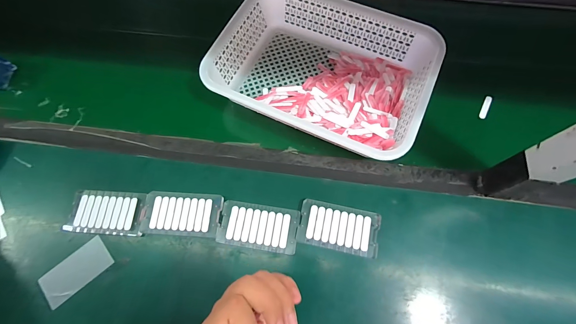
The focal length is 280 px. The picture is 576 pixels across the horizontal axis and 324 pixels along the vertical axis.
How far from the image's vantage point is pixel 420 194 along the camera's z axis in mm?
444

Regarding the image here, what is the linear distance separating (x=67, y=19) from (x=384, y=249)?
88.2 cm

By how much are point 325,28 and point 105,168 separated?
489 mm

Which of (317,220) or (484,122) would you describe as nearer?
(317,220)

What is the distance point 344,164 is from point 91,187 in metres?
0.44

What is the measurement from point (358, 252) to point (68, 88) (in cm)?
82.8

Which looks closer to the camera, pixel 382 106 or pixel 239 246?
pixel 239 246

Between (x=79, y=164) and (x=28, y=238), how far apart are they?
13.4 centimetres

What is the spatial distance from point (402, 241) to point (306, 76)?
1.133 ft

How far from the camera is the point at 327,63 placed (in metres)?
0.55

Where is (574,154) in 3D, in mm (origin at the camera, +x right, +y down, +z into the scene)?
(314, -9, 301)

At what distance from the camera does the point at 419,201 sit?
441 mm

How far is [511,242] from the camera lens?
424 mm

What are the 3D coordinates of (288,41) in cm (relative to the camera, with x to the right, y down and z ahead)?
(0.1, -25.4, 57.9)

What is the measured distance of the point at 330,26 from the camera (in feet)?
1.78

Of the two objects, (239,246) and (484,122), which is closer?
(239,246)

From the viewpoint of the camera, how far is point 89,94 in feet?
2.52

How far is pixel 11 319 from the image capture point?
1.327ft

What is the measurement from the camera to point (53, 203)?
0.47 meters

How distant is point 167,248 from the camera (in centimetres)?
43.2

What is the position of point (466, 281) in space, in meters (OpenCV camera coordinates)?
(0.262, 0.176, 0.405)
